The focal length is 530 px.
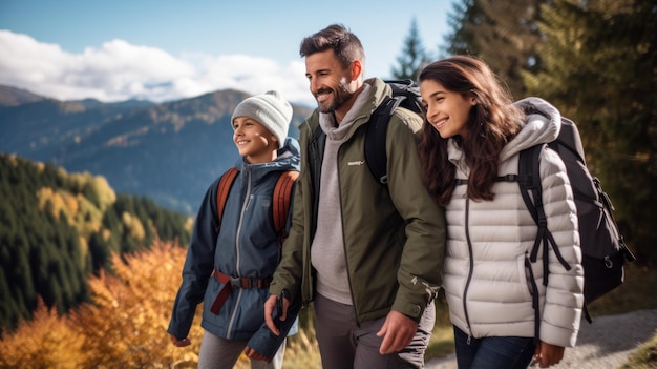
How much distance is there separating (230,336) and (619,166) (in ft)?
25.3

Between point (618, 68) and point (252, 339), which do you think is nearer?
point (252, 339)

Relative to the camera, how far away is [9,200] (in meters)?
66.9

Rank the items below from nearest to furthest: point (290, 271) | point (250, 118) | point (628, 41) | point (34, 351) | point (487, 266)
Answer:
point (487, 266)
point (290, 271)
point (250, 118)
point (628, 41)
point (34, 351)

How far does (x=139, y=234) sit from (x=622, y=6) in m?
72.4

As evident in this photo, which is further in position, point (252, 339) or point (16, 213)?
point (16, 213)

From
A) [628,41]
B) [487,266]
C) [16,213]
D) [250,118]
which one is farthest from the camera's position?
[16,213]

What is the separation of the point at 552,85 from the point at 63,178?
79.8 m

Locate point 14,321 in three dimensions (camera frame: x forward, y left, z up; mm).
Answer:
(52312, 31081, -13491)

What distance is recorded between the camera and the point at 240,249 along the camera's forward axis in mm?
2658

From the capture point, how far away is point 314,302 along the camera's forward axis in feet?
8.02

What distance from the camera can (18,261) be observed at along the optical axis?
55688 millimetres

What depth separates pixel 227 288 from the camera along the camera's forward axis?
2705mm

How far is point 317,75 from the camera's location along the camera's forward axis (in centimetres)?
231

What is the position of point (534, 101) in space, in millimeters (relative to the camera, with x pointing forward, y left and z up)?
(2137, -833, 335)

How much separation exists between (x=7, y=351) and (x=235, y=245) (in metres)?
16.3

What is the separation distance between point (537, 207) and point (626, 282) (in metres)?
8.30

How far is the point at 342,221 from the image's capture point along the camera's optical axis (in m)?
2.21

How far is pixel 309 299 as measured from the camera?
7.93 feet

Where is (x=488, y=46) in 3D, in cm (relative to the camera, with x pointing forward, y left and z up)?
(1552, -469, 403)

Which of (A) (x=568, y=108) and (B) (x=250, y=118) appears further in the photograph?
(A) (x=568, y=108)

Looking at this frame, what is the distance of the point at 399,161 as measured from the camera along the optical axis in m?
2.09

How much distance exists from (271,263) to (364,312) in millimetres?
689
